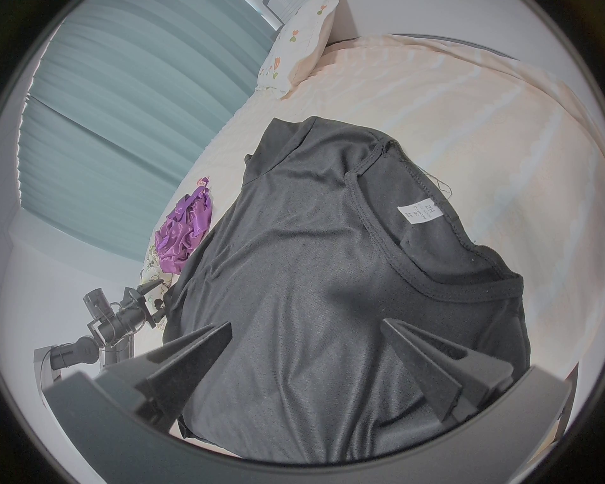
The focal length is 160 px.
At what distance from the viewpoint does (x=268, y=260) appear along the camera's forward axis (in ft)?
0.665

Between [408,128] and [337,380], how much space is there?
265mm

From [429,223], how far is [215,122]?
1687 mm

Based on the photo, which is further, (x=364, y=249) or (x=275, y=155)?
(x=275, y=155)

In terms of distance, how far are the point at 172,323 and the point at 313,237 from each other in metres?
0.427

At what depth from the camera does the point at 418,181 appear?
12.5 centimetres

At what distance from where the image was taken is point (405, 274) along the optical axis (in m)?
0.107

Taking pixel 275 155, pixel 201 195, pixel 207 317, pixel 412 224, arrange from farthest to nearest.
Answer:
pixel 201 195 → pixel 275 155 → pixel 207 317 → pixel 412 224

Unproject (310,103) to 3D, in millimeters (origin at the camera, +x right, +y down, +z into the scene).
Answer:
(19, -308, 300)

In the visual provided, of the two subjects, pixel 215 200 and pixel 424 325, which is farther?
pixel 215 200

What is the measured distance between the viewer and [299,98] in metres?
0.349

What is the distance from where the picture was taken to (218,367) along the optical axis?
0.189 meters

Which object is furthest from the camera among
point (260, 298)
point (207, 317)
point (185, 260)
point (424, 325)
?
point (185, 260)

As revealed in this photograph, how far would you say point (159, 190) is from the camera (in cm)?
137.2

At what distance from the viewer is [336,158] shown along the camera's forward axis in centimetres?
18.4

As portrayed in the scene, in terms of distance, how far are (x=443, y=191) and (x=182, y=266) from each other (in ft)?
1.742

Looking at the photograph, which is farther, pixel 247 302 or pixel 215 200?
pixel 215 200

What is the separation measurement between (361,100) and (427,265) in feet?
0.907

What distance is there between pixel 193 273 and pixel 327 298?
33.0 centimetres

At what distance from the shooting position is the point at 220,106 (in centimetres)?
104.6

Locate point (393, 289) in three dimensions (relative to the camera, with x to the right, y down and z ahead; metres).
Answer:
(0.067, 0.035, 0.109)

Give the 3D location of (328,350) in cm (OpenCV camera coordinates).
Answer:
(2.2, 9.0, 12.1)

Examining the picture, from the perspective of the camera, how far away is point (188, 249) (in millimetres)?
372
